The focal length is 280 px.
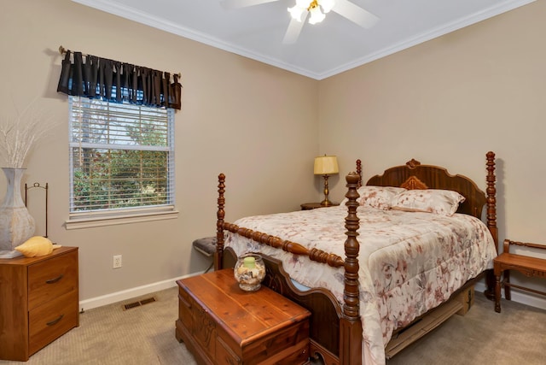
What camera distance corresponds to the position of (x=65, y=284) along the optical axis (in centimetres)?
210

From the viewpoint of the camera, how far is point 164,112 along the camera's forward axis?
2.96 metres

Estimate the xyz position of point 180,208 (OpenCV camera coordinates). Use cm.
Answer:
(-101, 29, 304)

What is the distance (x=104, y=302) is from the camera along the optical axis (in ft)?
8.50

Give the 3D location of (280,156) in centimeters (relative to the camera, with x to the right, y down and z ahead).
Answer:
(10, -36, 395)

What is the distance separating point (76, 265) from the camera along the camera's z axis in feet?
7.23

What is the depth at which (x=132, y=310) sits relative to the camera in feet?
8.12

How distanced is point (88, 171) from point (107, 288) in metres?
1.10

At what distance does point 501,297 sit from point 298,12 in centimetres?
316

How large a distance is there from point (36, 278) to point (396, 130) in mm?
3755

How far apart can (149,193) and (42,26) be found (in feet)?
5.36

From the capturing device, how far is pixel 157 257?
9.55 ft

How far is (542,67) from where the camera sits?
248 cm

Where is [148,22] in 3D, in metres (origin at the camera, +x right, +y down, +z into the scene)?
(-1.24, -1.59, 2.78)

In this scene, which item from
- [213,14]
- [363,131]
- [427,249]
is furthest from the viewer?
[363,131]

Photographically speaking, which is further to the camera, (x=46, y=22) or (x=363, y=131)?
(x=363, y=131)

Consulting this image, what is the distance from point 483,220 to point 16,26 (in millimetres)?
4458

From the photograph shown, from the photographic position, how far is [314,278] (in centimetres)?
161

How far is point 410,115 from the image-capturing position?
3.36 meters

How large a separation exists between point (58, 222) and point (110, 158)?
0.69 metres

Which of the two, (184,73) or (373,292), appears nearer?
(373,292)

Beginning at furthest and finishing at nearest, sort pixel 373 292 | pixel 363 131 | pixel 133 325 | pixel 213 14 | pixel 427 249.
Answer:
pixel 363 131
pixel 213 14
pixel 133 325
pixel 427 249
pixel 373 292
